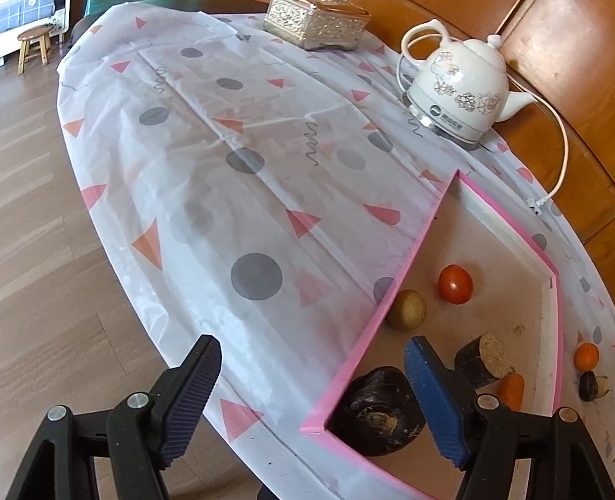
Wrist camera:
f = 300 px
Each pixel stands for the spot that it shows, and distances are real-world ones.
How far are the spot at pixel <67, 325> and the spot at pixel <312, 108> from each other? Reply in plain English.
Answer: The Euclidean distance from the spot at pixel <67, 325> to the spot at pixel <312, 108> measures 71.4 centimeters.
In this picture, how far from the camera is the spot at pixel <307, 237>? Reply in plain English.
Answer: Relative to the camera, the spot at pixel <307, 237> sits at a depth of 20.9 centimeters.
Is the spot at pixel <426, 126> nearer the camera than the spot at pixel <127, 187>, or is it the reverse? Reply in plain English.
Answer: Looking at the spot at pixel <426, 126> and the spot at pixel <127, 187>, the camera sits closer to the spot at pixel <127, 187>.
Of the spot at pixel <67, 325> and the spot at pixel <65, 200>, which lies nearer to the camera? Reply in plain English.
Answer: In this photo, of the spot at pixel <67, 325> and the spot at pixel <65, 200>, the one closer to the camera is the spot at pixel <67, 325>.
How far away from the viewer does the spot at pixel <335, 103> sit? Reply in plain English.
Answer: Measured from the camera, the spot at pixel <335, 103> is 33.6 centimeters away.
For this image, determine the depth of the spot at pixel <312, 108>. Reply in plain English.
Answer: Seen from the camera, the spot at pixel <312, 108> lies at a depth of 32.0 centimeters.
